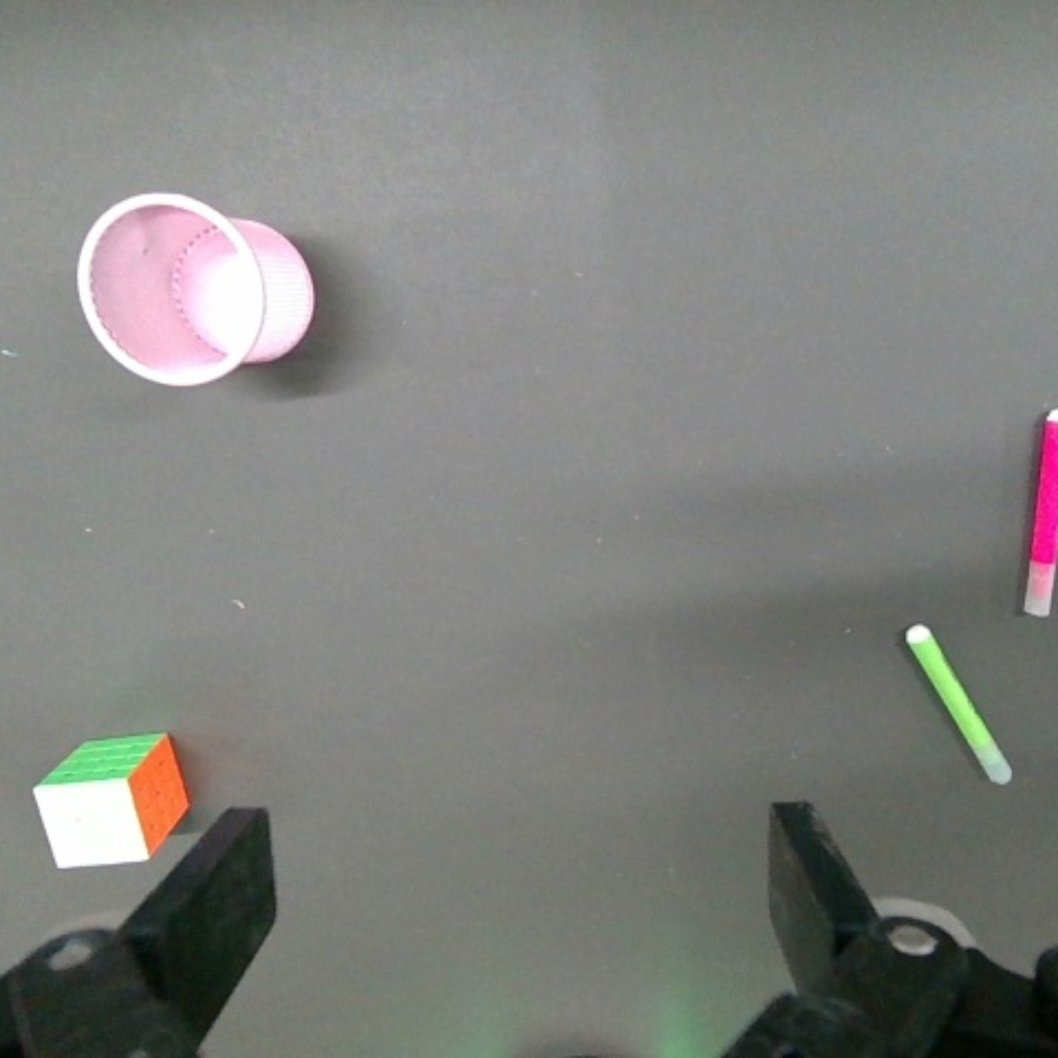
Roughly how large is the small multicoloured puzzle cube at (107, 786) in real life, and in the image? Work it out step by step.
Real size ≈ 8.4 cm
Edge pixels: (96, 742), (128, 861)
Size in pixels = √((128 - 96)² + (861 - 742)²) = 123 px
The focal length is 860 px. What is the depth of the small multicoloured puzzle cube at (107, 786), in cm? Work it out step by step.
Distance from the camera = focal length · real size / size in pixels = 860 · 8.4 / 123 = 58.7 cm
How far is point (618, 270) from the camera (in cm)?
50.1
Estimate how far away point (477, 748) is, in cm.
59.0
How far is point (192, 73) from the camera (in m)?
0.471
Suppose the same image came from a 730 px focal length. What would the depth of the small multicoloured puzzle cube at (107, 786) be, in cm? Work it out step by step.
Distance from the camera = focal length · real size / size in pixels = 730 · 8.4 / 123 = 49.9 cm
